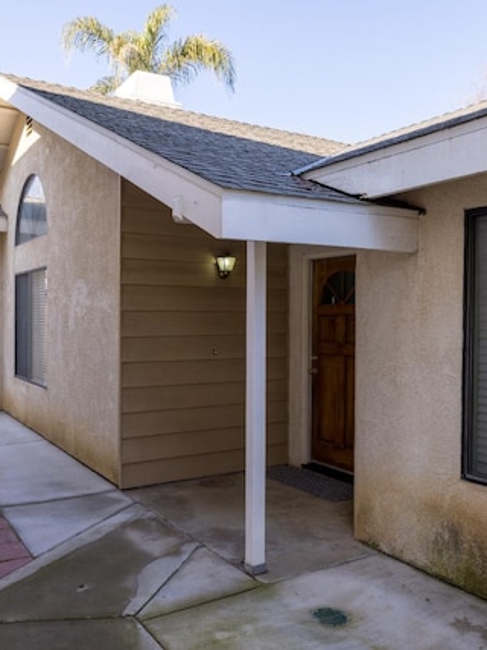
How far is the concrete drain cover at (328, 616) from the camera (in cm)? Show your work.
Edge pixels: (312, 614), (348, 619)
Real size ≈ 19.9 cm
Size in the image = √((348 - 312)² + (619 - 614)²) = 36 px
Focal length ≈ 630 px
Depth = focal length · real size / size in the image = 630 · 19.9 / 36 = 348.2 cm
